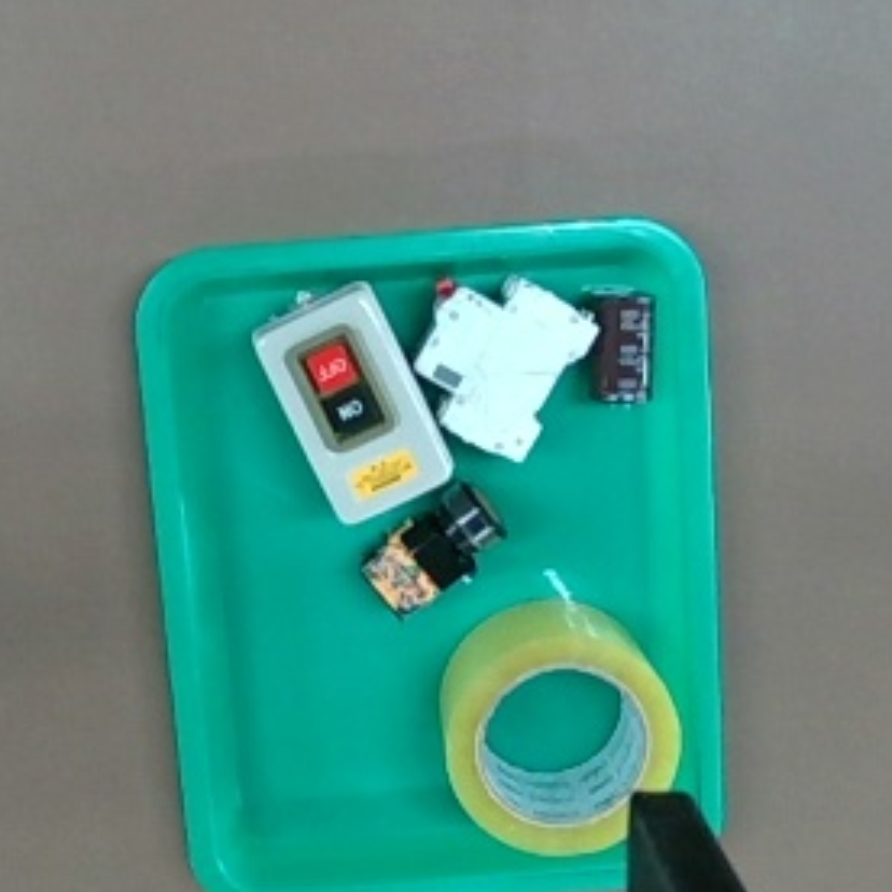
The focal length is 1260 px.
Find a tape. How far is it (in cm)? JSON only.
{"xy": [567, 809], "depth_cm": 60.4}
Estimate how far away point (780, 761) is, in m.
0.641
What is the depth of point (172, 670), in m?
0.611
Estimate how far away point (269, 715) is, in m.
0.633
